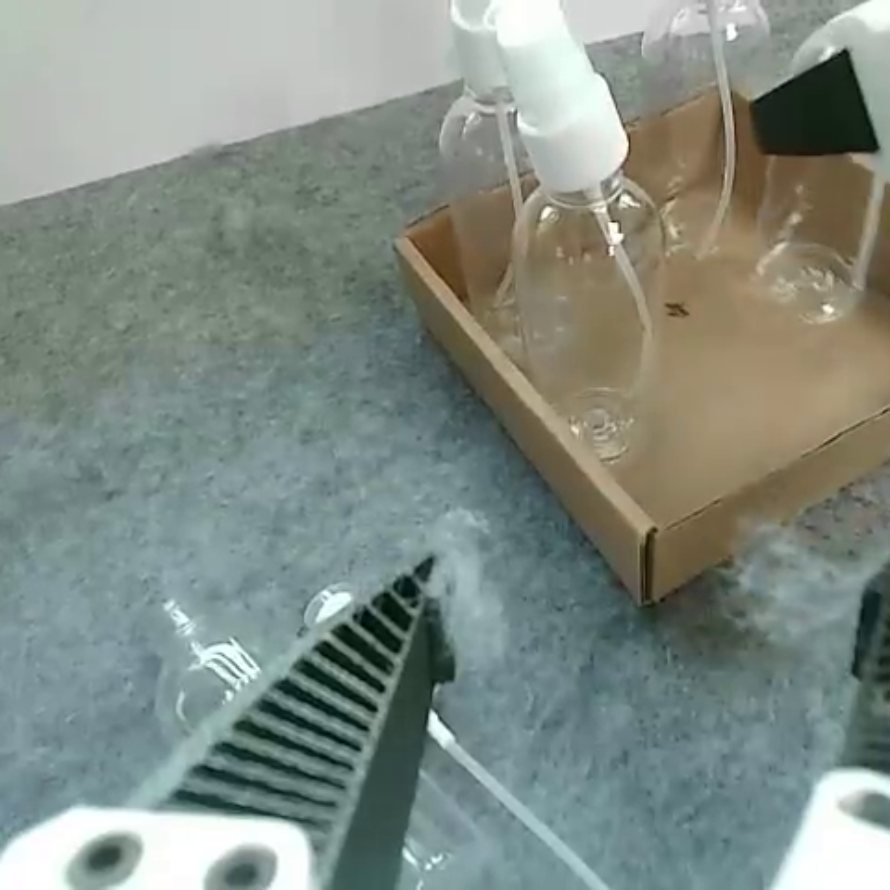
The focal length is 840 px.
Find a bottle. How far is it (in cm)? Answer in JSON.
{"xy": [590, 236], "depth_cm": 21.0}
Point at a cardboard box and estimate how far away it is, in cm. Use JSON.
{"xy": [779, 408], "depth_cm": 28.1}
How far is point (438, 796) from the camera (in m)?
0.224
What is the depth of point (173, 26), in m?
0.382
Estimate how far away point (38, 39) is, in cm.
37.1
